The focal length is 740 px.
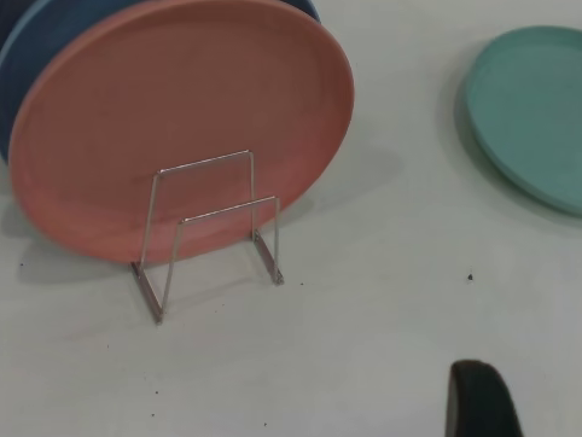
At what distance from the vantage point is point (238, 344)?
18.41 inches

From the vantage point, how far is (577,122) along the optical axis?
0.618 m

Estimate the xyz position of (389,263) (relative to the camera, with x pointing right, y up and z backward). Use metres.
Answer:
(0.069, -0.032, -0.517)

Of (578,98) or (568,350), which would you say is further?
(578,98)

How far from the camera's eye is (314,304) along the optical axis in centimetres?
49.1

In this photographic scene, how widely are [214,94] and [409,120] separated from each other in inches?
8.99

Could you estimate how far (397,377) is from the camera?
1.538ft

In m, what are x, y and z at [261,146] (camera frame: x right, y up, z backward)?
(-0.019, 0.045, -0.471)

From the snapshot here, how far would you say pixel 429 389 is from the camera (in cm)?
46.7

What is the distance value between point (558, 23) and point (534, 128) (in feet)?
0.492

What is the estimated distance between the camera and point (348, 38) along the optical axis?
2.130 ft

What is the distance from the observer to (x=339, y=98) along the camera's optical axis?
0.452m

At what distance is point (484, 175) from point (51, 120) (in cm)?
33.4

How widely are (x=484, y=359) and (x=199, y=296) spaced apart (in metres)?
0.193

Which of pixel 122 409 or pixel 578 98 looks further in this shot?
pixel 578 98

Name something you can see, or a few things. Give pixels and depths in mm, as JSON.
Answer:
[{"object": "rack", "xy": [230, 210], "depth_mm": 489}]

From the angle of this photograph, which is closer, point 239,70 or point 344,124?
point 239,70

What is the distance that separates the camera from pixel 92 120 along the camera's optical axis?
397 millimetres
